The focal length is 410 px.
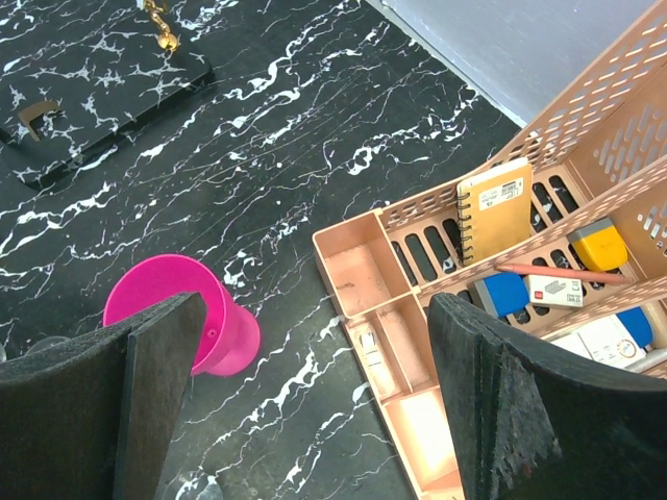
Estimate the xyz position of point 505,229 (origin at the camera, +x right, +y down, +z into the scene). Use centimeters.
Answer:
(17.8, -2.5, 42.4)

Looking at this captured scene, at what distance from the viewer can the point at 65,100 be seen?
49.4 cm

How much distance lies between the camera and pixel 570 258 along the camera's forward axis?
0.450 m

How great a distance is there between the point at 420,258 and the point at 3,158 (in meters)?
0.513

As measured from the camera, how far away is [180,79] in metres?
0.503

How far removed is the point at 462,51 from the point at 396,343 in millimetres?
384

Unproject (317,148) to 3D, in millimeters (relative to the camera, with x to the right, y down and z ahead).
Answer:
(-21, -128, 497)

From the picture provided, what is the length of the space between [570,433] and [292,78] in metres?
0.535

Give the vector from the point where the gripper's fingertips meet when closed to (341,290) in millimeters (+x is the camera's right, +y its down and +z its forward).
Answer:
(16, 22, 292)

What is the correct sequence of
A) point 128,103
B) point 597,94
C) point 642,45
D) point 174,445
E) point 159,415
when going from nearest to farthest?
point 159,415 < point 642,45 < point 597,94 < point 174,445 < point 128,103

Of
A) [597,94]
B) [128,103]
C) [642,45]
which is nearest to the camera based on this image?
[642,45]

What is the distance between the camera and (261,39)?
0.545 m

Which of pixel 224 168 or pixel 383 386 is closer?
pixel 383 386

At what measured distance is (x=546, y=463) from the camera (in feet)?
0.238

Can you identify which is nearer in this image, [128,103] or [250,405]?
[250,405]

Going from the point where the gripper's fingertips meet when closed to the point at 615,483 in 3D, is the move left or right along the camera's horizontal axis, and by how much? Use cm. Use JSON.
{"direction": "right", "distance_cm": 5.0}

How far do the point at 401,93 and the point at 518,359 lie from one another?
495mm

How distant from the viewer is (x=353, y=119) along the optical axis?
509 millimetres

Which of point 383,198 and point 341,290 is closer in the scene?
point 341,290

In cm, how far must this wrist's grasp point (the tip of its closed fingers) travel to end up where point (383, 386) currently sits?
28.7

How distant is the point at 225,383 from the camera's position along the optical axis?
417 mm

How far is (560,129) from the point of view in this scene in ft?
1.221

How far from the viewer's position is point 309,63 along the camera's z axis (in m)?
0.534

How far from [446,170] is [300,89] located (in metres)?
0.211

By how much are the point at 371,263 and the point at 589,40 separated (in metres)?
0.315

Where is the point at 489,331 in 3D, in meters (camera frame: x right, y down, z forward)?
(0.039, 0.019, 0.102)

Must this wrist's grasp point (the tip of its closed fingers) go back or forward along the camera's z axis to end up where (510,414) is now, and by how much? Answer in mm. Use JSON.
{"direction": "back", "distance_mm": 63}
